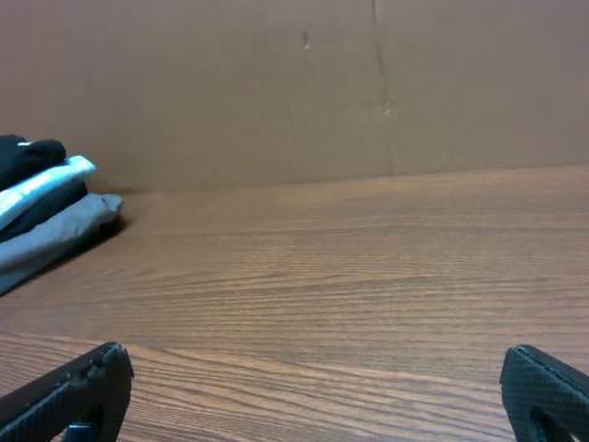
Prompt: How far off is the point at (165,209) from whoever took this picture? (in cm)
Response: 71.1 cm

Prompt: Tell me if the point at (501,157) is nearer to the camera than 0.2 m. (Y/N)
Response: N

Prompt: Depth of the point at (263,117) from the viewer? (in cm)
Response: 63.9 cm

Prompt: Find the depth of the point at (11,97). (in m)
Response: 0.787 m

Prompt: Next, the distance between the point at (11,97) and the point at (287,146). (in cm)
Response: 56.0 cm

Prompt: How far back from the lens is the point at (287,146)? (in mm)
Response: 654 mm

